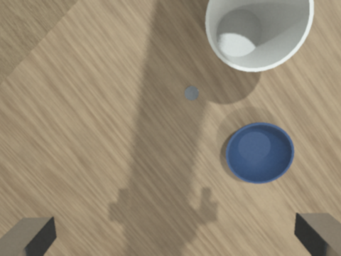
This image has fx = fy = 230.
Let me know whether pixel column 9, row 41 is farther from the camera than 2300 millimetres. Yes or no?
no
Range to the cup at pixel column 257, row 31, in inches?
11.5 inches
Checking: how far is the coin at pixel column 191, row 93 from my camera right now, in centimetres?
32.5 centimetres
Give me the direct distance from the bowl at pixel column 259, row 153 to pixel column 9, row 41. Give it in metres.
1.333 metres
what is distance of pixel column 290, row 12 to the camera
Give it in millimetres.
221 millimetres
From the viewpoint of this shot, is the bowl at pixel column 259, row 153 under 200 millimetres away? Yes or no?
no
